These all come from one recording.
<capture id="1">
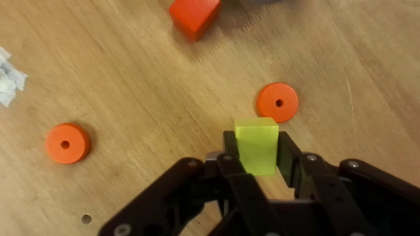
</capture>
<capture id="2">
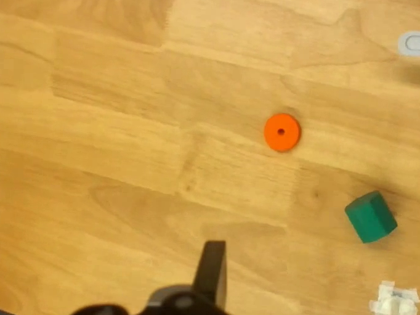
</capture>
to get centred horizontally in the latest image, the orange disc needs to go left.
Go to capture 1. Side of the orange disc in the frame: left.
